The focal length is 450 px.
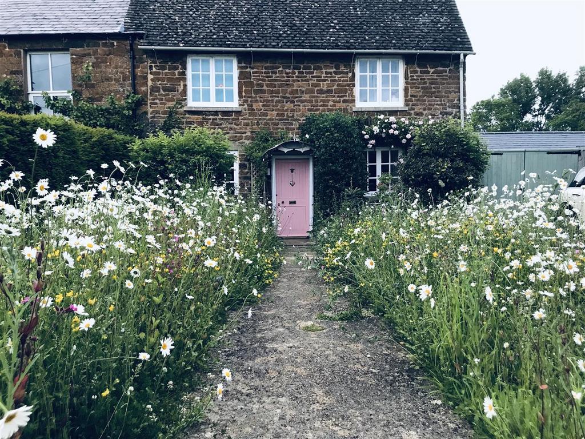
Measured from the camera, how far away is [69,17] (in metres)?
12.8

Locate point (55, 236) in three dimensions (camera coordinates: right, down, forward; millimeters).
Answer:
(-1535, 113, 2893)

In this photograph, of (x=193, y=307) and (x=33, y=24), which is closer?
(x=193, y=307)

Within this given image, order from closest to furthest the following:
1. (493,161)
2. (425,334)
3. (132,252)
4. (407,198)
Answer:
(132,252)
(425,334)
(407,198)
(493,161)

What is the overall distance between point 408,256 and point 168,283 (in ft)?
7.71

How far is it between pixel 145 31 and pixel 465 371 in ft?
40.2

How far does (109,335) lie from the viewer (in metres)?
2.88

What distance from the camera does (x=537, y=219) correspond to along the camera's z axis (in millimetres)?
4793

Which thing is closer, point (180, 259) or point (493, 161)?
point (180, 259)

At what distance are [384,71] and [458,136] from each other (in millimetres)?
3026

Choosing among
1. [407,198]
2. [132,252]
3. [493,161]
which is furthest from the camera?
[493,161]

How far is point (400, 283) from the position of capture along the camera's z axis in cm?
466

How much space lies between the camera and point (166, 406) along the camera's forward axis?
112 inches

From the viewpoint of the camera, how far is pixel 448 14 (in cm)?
1377

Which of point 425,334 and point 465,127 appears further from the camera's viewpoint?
point 465,127

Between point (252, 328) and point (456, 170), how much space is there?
867cm

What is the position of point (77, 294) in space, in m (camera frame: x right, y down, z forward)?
(-1.31, 0.46, 2.73)

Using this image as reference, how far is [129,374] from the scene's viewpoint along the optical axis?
9.16 ft

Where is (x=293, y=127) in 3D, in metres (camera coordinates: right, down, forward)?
(0.04, -2.65, 12.82)

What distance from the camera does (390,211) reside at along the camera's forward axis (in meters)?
7.03

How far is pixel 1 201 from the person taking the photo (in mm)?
3105

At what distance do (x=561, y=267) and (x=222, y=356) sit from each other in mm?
2812

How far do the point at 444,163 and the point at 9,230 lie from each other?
10795 mm
